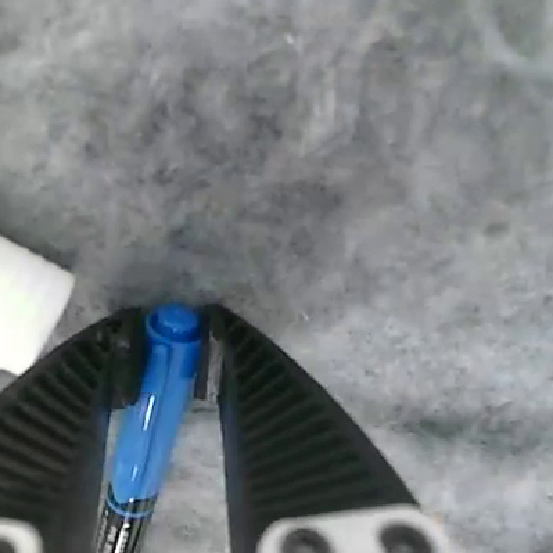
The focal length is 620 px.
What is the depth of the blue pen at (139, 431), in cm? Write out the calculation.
Actual size ≈ 1.0 cm
Edges: (121, 427), (174, 439)
Apparent size = √((174 − 121)² + (439 − 427)²) = 54 px
Distance from the camera = focal length × actual size / apparent size = 620 × 1.0 / 54 = 11.5 cm
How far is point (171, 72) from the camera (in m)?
0.101
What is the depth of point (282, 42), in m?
0.099
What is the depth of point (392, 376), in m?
0.119
